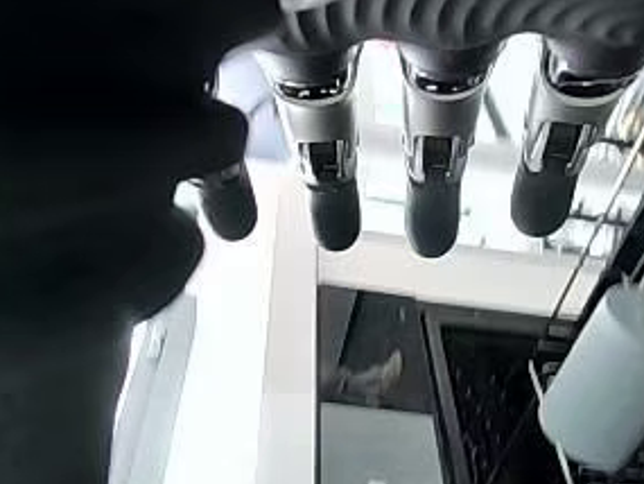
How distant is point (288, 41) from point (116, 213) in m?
0.05

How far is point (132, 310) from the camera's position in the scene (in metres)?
0.07

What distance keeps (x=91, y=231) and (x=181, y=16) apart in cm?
1.8

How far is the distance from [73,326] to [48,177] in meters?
0.01

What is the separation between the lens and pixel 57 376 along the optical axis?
61 millimetres

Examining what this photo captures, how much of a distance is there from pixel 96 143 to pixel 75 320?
0.049ft

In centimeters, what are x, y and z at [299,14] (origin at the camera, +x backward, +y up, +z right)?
(-8.8, 2.6, -0.2)

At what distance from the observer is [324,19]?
0.09 meters

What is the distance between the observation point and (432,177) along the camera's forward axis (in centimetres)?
17.3

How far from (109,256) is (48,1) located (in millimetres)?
20

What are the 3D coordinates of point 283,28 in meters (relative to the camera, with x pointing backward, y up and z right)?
(-0.089, 0.025, -0.004)

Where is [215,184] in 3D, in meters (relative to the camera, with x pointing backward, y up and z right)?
(-0.193, 0.015, -0.028)

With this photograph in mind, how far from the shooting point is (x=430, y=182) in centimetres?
17.4

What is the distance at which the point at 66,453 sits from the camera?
0.07 m

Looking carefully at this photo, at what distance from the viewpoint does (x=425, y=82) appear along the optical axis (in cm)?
14.3

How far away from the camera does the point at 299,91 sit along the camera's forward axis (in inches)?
5.41

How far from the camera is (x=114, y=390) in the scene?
7.0 cm
